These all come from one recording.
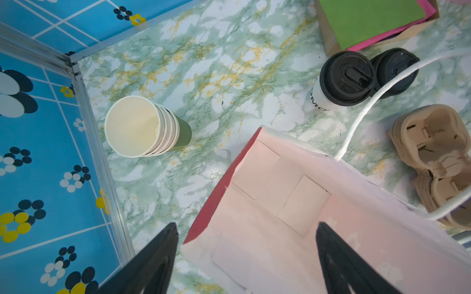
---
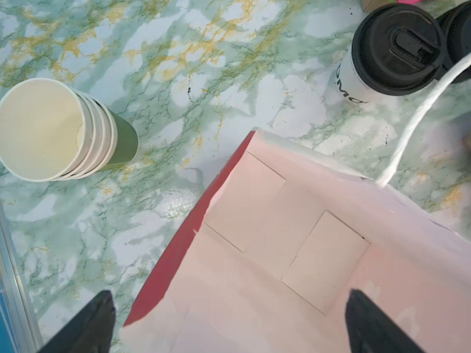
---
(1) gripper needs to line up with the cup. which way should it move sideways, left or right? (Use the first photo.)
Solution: left
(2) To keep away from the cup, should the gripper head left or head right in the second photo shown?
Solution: right
